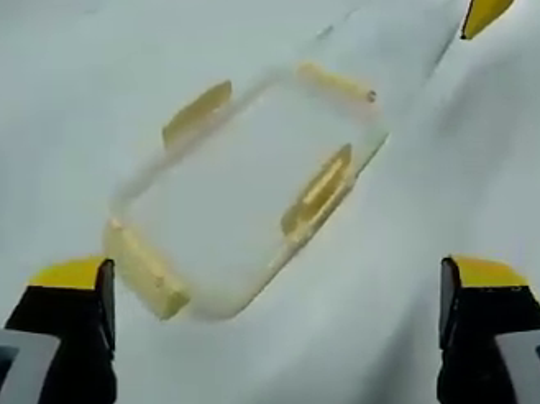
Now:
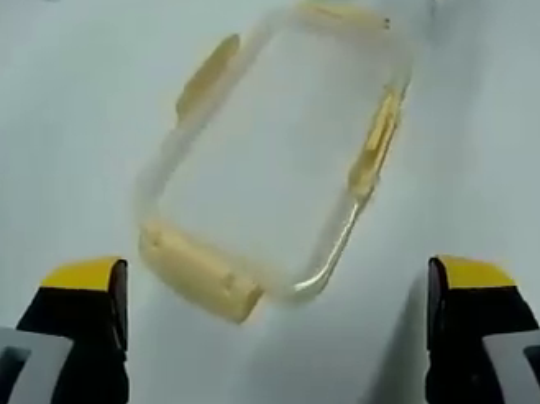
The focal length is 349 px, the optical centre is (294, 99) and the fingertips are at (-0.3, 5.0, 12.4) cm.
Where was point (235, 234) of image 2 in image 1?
[180, 246]
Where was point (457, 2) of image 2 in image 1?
[447, 87]
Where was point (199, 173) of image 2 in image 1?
[168, 191]
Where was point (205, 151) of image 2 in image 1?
[180, 178]
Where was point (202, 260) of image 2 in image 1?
[146, 259]
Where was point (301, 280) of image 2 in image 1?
[223, 297]
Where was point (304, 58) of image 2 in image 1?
[290, 114]
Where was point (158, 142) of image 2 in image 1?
[140, 160]
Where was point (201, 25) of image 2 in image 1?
[211, 65]
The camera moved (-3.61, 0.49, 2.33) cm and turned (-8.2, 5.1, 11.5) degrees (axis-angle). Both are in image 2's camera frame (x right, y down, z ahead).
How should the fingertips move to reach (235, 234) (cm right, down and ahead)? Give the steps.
Same point in image 1: (180, 246)
Lens distortion: too large to triangulate
Depth by eye ≈ 16.1 cm
Right of the camera ≈ -2.9 cm
Down from the camera ≈ 6.7 cm
From the fingertips = (right, down, depth) - fingertips = (-2.9, 6.7, 16.1) - (-0.3, 5.0, 12.4) = (-2.6, 1.7, 3.7) cm
Between the fingers? no
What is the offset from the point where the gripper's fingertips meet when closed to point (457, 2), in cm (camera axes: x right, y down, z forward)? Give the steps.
Same point in image 1: (447, 87)
Lens distortion: too large to triangulate
Depth by eye ≈ 25.6 cm
Right of the camera ≈ 13.3 cm
Down from the camera ≈ -8.0 cm
From the fingertips = (right, down, depth) - fingertips = (13.3, -8.0, 25.6) - (-0.3, 5.0, 12.4) = (13.6, -13.0, 13.2) cm
Between the fingers? no
